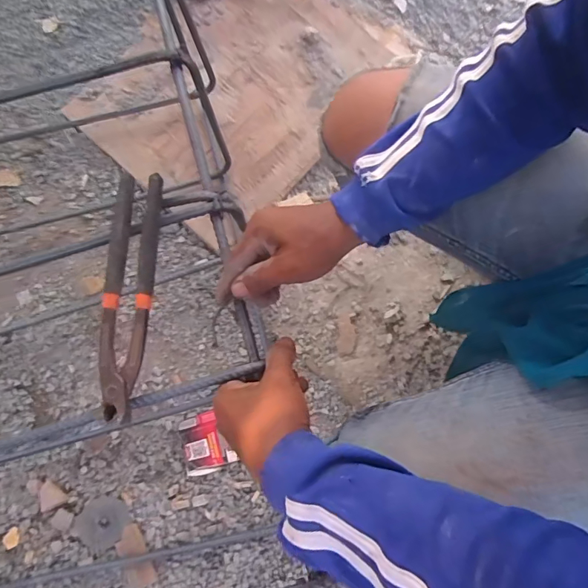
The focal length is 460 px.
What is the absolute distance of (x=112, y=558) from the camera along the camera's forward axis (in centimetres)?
62.5

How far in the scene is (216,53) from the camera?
791 millimetres

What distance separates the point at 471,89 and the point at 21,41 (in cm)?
82.0

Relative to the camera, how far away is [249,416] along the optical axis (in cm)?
35.7

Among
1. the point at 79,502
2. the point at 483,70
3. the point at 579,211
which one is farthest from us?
the point at 79,502

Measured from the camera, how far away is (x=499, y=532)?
0.26 meters

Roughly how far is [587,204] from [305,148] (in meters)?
0.46

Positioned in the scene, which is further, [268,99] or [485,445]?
[268,99]

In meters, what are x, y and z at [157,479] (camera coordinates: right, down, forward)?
(-0.194, 0.265, 0.657)

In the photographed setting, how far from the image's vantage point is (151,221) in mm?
411

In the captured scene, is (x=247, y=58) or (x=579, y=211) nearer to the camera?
(x=579, y=211)

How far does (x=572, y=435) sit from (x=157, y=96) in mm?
773

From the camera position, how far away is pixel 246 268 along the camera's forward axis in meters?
0.40

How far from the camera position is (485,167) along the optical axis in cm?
36.0

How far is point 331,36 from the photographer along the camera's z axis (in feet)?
2.62

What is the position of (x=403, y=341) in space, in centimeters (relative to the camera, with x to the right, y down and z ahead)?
(16.6, 7.3, 69.9)

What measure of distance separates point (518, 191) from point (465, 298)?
0.16 metres

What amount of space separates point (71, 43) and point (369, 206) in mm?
732

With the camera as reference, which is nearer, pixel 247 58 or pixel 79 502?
pixel 79 502

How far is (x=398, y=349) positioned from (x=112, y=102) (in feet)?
2.04

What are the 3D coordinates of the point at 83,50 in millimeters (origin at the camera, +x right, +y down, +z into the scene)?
(-369, -428, 807)

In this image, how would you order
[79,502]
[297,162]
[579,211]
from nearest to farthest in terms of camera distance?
[579,211] → [79,502] → [297,162]

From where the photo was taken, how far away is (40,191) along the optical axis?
75.5 centimetres
